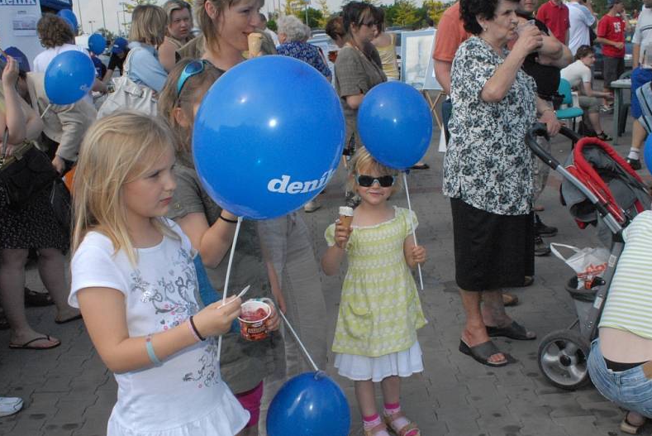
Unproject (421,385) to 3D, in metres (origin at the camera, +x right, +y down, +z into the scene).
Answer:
(0.54, 0.93, 4.00)

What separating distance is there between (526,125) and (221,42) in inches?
74.1

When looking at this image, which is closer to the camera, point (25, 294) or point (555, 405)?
point (555, 405)

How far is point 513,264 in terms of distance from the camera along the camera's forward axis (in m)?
4.07

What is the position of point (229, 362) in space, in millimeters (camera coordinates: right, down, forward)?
(-339, 507, 2505)

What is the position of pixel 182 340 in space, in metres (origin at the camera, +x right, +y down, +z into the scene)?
(-0.38, 0.32, 1.89)

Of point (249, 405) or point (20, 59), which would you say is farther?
point (20, 59)

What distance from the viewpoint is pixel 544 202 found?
766cm

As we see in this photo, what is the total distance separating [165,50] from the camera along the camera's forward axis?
5.58 meters

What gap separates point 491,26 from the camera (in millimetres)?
3854

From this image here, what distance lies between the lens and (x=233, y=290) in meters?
2.50

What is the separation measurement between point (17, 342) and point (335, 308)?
2.16 m

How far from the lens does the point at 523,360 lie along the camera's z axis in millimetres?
4221

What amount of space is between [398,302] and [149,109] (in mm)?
2601

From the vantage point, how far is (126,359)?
1.89 m

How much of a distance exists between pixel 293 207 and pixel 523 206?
84.7 inches

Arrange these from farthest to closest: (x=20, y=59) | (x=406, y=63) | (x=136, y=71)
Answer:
(x=406, y=63) > (x=20, y=59) > (x=136, y=71)

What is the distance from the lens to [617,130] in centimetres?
1037

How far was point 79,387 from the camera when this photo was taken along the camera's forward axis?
4195 mm

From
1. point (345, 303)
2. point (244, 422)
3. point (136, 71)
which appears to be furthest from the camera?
point (136, 71)

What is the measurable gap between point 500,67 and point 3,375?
343 centimetres

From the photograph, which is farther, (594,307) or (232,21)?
(594,307)

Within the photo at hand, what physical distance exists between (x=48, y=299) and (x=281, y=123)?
4.19 meters
